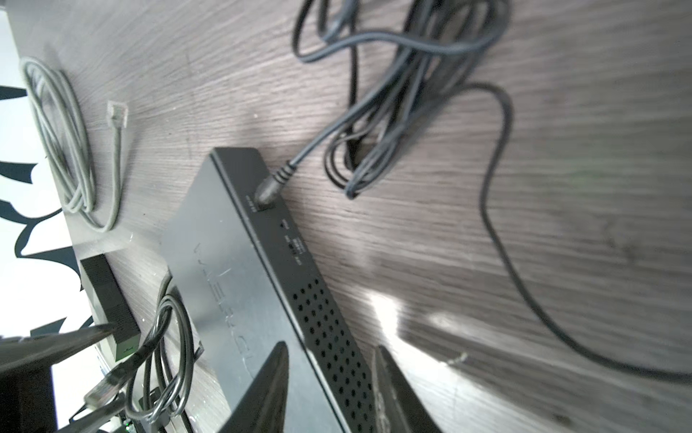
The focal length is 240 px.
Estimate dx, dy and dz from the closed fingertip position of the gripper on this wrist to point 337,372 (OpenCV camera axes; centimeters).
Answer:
(0.4, 1.0, 0.7)

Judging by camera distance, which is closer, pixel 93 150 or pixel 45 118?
pixel 93 150

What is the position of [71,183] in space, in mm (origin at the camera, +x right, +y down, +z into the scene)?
(-427, -55, 397)

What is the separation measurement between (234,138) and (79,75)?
0.960 ft

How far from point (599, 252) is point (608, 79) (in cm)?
3.9

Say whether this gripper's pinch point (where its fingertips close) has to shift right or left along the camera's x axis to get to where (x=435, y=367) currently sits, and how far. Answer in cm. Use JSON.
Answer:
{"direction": "right", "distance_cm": 4.2}

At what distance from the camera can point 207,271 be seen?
0.439 ft

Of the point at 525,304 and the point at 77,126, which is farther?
the point at 77,126

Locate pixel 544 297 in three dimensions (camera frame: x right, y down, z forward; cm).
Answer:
(6.2, 2.2, 7.1)

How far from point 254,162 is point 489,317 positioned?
11.5cm

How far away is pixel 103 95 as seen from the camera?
0.245 m

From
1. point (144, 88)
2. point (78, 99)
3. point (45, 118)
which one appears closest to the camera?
point (144, 88)

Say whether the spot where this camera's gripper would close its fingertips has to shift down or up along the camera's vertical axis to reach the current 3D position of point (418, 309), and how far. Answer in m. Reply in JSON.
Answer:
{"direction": "up", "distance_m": 0.017}

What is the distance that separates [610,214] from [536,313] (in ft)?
0.103

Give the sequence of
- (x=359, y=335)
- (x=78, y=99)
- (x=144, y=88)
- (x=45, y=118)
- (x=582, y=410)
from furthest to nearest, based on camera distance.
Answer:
(x=45, y=118), (x=78, y=99), (x=144, y=88), (x=359, y=335), (x=582, y=410)

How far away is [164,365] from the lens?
293 millimetres

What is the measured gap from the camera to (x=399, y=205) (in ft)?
0.298

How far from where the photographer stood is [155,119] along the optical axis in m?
0.190

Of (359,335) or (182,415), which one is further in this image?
(182,415)

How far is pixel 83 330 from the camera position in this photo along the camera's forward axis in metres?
0.155

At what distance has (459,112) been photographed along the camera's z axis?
7.4 cm

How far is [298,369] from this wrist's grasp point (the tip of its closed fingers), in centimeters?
1.8

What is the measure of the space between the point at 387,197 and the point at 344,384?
0.245 feet

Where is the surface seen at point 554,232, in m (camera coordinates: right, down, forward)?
(0.062, 0.004, 0.067)

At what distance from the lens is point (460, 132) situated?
0.075 m

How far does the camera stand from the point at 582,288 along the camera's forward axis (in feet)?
0.215

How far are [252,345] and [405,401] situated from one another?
0.269ft
